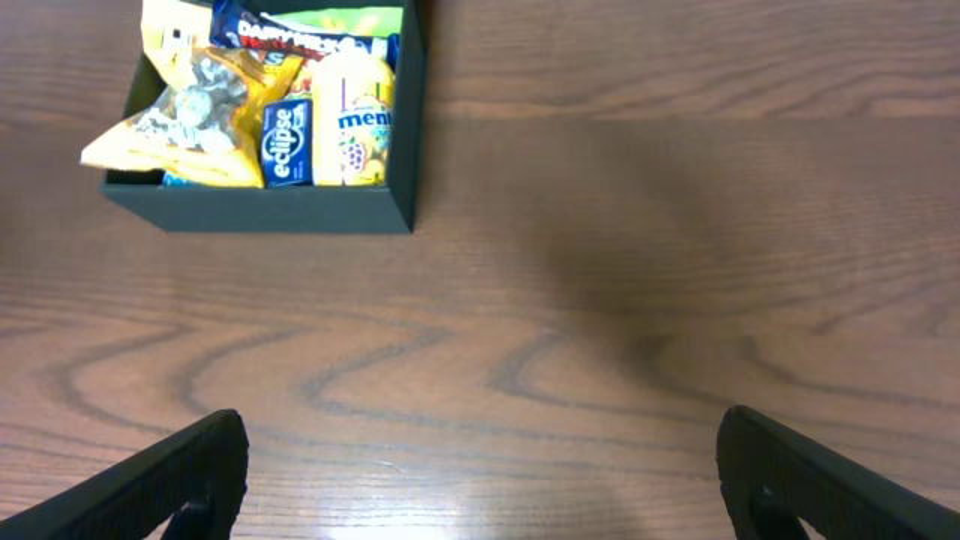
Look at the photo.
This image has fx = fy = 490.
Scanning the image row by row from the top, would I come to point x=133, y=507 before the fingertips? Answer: nope
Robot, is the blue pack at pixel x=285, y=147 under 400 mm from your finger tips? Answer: yep
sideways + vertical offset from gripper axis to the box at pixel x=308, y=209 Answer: left by 119 mm; down by 33 mm
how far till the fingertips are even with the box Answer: 254 mm
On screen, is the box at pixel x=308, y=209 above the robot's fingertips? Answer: yep
